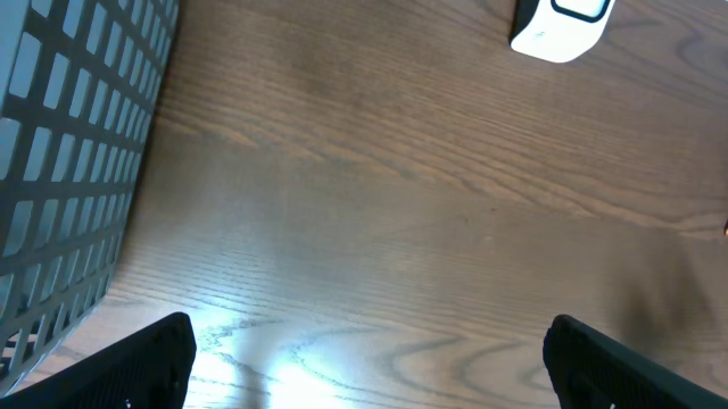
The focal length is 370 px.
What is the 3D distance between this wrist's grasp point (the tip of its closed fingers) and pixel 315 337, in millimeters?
347

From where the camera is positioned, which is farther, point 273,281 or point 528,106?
point 528,106

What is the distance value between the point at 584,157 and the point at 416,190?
9.41 inches

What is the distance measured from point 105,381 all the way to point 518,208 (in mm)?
469

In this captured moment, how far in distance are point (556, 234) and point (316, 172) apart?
0.321 meters

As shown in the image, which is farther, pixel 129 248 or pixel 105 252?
pixel 129 248

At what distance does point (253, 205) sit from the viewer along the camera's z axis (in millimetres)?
399

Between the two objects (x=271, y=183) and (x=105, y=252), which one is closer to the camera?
(x=105, y=252)

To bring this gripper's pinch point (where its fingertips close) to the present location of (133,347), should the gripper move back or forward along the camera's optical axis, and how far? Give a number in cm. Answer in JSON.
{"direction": "back", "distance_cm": 2.0}

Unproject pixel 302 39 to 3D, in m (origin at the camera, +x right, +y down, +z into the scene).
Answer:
(-0.071, -0.183, 0.406)

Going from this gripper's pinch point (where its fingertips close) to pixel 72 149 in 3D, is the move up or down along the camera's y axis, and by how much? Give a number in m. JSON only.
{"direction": "up", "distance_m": 0.065}

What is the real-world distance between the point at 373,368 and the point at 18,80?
1.317 feet

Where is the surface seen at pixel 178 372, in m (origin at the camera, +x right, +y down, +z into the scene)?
(-0.047, 0.042, 0.092)

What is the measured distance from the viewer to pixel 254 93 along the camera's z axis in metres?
0.397

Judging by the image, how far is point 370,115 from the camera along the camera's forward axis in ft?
1.392

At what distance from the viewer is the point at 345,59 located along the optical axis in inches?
16.41

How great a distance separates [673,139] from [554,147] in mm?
198

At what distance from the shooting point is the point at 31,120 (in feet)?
0.535

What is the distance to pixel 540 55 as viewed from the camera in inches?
18.21

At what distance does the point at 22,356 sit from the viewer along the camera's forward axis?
205 millimetres

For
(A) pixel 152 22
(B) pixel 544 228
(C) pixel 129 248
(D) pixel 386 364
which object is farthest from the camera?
(B) pixel 544 228

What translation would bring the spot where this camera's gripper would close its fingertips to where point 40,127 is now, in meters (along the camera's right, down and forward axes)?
(-0.151, -0.070, 0.075)

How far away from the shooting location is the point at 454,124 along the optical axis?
0.447m

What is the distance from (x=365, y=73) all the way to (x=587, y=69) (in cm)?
30.2

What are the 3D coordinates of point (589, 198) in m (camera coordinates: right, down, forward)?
(0.298, -0.009, 0.491)

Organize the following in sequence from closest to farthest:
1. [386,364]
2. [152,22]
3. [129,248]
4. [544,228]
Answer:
[152,22] < [129,248] < [386,364] < [544,228]

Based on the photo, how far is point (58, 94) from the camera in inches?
7.02
